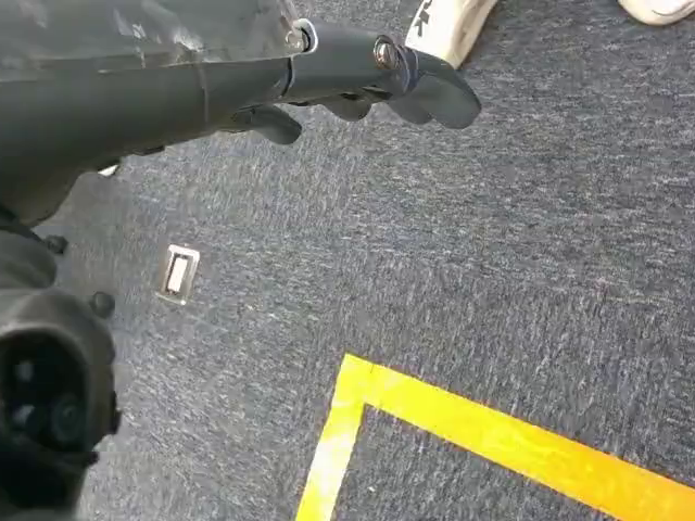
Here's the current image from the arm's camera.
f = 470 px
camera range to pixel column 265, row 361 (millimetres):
901
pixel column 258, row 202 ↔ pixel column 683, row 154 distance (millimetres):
747
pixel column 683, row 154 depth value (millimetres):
571
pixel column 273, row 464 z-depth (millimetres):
837
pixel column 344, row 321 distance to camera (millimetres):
812
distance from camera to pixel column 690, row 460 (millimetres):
503
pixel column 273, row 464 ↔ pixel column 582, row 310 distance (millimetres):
578
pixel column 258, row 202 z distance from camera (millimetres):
1010
